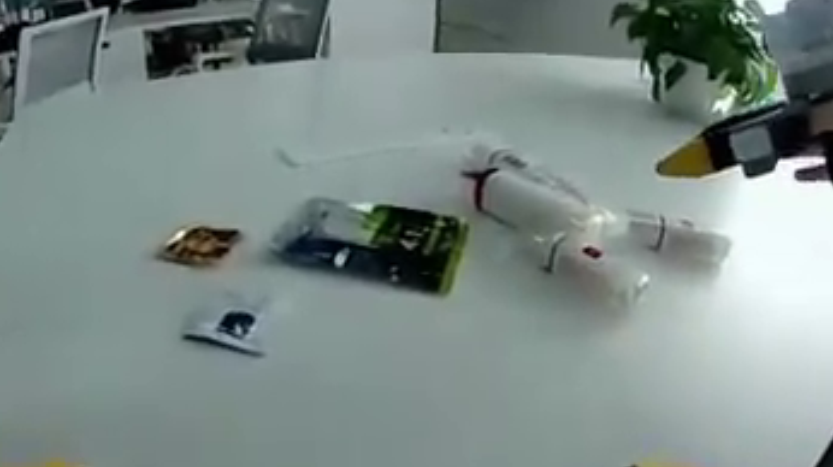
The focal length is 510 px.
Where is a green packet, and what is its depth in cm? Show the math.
Pixel: (383, 244)
Opposite edges: (286, 221), (461, 258)
Size in the image = sqrt((461 - 286)^2 + (258 - 221)^2) = 179 px
Actual size: about 16.3 cm
Depth = focal length * actual size / size in the image = 510 * 16.3 / 179 = 46.4 cm
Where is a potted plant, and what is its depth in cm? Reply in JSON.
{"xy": [709, 66], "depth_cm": 80.6}
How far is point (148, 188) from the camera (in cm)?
53.9
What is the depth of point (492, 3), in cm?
324.4
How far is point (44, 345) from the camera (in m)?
0.318
